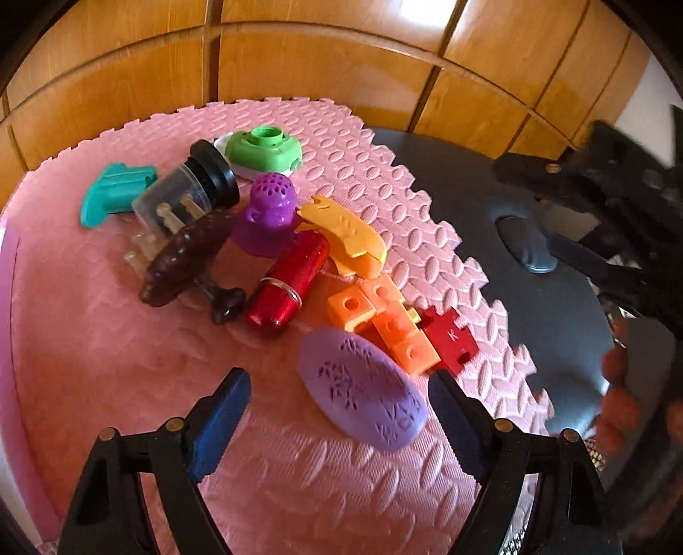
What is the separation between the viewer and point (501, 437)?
62 mm

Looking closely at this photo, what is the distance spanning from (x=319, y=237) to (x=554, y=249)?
6.89 inches

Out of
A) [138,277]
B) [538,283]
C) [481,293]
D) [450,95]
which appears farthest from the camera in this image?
[450,95]

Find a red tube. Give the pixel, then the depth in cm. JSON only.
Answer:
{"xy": [290, 282], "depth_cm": 13.3}

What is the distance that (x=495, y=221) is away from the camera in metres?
0.314

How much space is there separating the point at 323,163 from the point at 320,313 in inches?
6.49

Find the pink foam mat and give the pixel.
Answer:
(106,342)

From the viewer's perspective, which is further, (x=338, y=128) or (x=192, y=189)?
(x=338, y=128)

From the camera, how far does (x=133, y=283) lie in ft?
0.438

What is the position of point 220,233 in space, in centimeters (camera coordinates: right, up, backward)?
(-5.7, 3.1, -11.4)

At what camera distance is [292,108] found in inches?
11.71

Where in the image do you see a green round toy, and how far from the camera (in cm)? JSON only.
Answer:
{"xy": [262, 150], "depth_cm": 17.3}

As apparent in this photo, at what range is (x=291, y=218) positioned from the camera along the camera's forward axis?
0.163 meters

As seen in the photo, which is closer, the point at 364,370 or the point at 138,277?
the point at 364,370

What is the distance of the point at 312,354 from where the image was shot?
4.64 inches

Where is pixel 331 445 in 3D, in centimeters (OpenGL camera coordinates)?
(-0.4, -7.5, -11.9)

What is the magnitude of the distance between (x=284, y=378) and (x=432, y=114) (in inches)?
21.88

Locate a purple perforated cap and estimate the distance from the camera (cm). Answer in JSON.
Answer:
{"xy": [270, 214], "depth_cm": 15.1}

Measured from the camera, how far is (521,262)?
0.291 meters

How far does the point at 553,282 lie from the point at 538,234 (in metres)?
0.104

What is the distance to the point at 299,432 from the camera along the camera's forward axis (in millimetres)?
119
